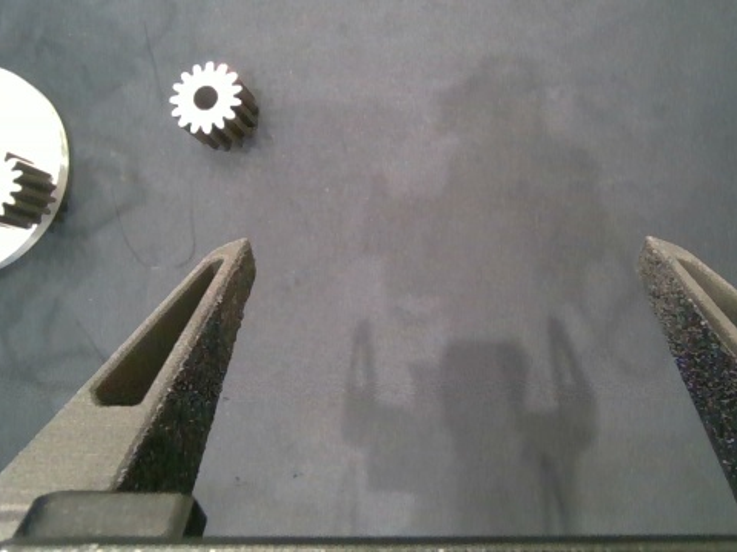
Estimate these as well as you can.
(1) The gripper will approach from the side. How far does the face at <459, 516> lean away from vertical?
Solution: 90°
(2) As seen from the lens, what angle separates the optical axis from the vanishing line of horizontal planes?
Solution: 78°
